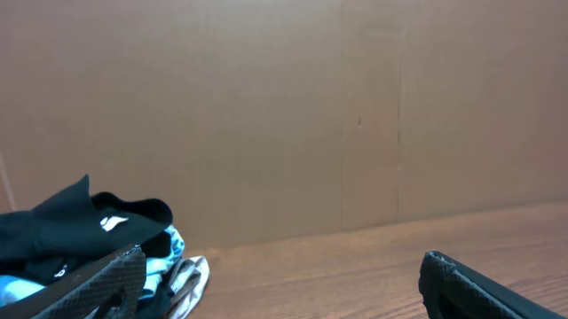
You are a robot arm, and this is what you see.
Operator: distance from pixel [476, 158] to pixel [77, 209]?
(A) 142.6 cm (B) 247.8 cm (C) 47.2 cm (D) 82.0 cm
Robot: (D) 82.0 cm
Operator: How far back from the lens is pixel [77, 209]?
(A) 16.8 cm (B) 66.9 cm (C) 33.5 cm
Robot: (C) 33.5 cm
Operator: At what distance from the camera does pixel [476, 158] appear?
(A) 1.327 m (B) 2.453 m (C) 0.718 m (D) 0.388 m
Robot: (C) 0.718 m
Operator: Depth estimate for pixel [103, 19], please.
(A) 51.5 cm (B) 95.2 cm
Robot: (A) 51.5 cm
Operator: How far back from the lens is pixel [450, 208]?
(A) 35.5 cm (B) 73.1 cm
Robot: (B) 73.1 cm
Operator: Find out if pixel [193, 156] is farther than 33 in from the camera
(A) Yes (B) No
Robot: (B) No
